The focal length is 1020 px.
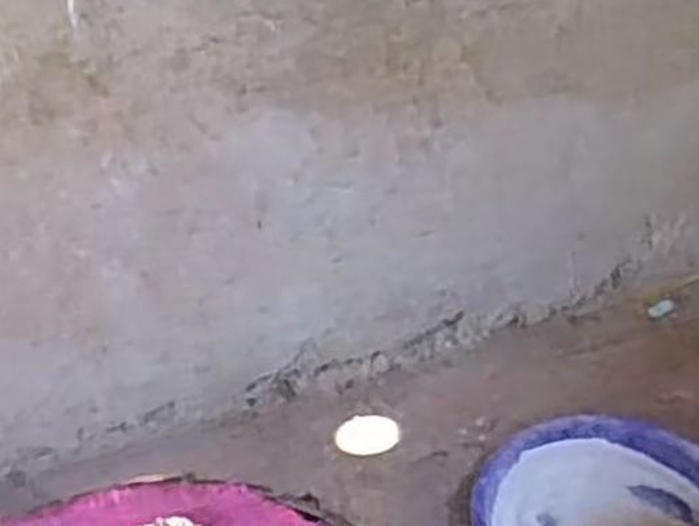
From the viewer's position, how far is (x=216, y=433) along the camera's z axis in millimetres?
904

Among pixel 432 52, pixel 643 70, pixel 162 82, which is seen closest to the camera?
pixel 162 82

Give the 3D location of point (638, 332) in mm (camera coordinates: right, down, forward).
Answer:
(287, 69, 1022)

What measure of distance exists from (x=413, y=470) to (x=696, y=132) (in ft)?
1.330

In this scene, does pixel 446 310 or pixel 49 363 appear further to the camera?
pixel 446 310

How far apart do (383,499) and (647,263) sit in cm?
36.7

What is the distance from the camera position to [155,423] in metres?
0.888

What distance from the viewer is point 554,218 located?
0.950 meters

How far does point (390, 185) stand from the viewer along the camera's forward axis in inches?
33.39

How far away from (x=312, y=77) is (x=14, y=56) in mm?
215

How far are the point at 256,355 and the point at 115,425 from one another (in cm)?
13.6

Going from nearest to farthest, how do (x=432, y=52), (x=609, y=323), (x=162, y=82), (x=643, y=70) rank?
1. (x=162, y=82)
2. (x=432, y=52)
3. (x=643, y=70)
4. (x=609, y=323)

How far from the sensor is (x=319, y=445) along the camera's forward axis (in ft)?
2.975

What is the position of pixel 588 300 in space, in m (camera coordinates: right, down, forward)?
(0.238, 0.038, 1.024)

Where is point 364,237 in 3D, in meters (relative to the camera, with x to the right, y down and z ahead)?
(0.013, -0.021, 0.870)

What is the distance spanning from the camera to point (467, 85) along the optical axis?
2.705ft

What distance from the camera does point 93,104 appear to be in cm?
71.3

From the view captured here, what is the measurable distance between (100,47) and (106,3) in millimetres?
31

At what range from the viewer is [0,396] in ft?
2.685

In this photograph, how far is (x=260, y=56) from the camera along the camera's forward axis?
74.1 cm

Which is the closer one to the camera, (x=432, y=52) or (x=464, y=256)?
(x=432, y=52)

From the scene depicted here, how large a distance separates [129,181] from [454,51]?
270mm

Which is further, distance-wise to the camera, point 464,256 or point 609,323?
point 609,323
